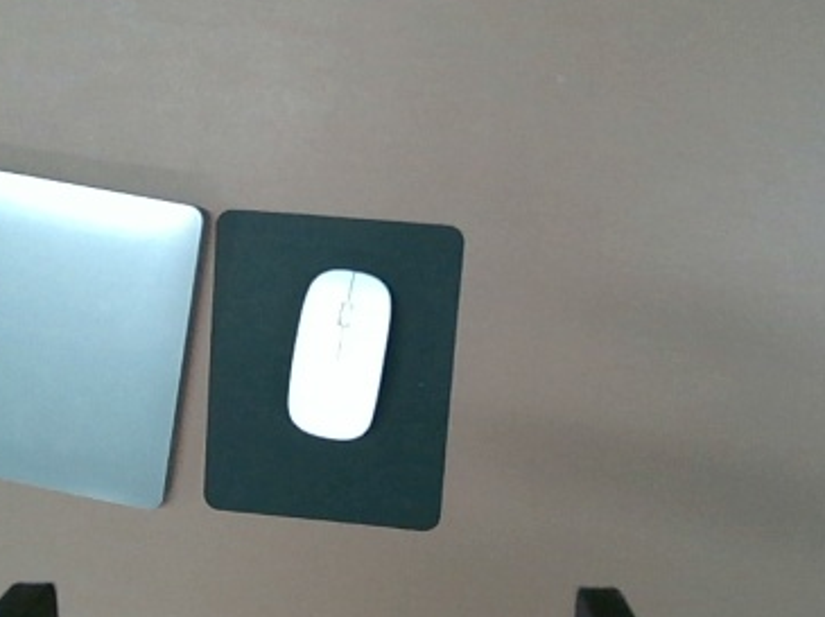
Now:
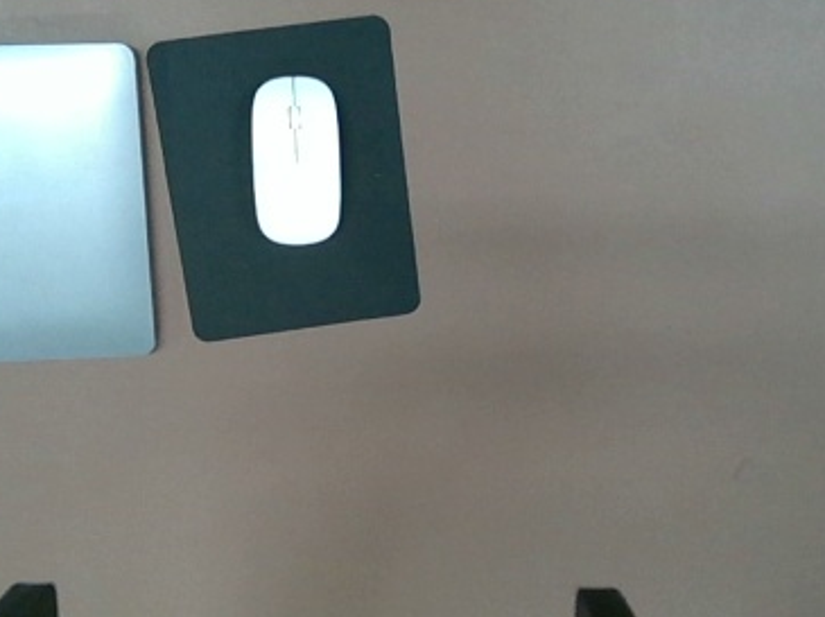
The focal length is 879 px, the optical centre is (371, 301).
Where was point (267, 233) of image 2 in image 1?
[295, 419]
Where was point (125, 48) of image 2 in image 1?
[196, 211]
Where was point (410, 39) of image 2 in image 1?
[484, 256]
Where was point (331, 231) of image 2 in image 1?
[360, 432]
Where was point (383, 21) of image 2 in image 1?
[459, 233]
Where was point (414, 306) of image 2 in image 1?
[432, 524]
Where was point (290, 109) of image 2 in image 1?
[343, 305]
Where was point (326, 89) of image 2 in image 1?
[385, 290]
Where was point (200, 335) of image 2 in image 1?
[209, 501]
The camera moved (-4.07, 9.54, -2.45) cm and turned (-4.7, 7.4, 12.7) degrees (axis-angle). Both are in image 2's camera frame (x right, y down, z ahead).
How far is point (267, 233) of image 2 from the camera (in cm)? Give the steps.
Match in image 1: (295, 419)
Lens distortion: small
Corrected for the turn = (295, 419) rotated by (4.7, -7.4, -12.7) degrees = (201, 375)
Parallax in y = 375 - 233 = 142 px
Pixels from centre = 375 - 301 = 74 px
Depth = (focal length * move down - pixels from centre * move ahead) / parallax = (879 * 9.54 - 74 * (-2.45)) / 142 = (8385.66 - (-181.3)) / 142 = 8566.96 / 142 = 60.3 cm
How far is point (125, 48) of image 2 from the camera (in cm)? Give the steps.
Match in image 1: (196, 211)
Lens distortion: small
Corrected for the turn = (196, 211) rotated by (4.7, -7.4, -12.7) degrees = (48, 189)
Parallax in y = 189 - 48 = 141 px
Pixels from centre = 189 - 301 = -112 px
Depth = (focal length * move down - pixels from centre * move ahead) / parallax = (879 * 9.54 - (-112) * (-2.45)) / 141 = (8385.66 - 274.4) / 141 = 8111.26 / 141 = 57.5 cm
